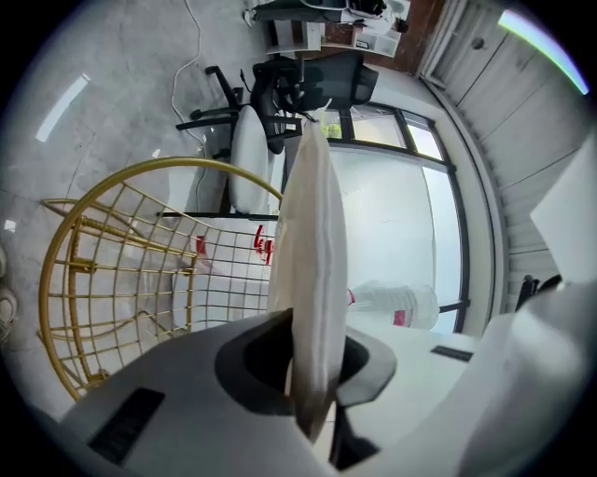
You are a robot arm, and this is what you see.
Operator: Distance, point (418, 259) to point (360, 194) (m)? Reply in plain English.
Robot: Roughly 0.9 m.
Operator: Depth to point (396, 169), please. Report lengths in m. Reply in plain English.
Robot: Around 1.3 m.
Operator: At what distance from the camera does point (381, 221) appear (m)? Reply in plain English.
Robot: 1.2 m, roughly.
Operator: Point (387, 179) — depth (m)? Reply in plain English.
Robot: Around 1.3 m.
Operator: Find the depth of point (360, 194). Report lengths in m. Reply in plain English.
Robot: I'd estimate 1.3 m.
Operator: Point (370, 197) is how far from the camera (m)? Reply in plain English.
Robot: Roughly 1.3 m from the viewpoint.
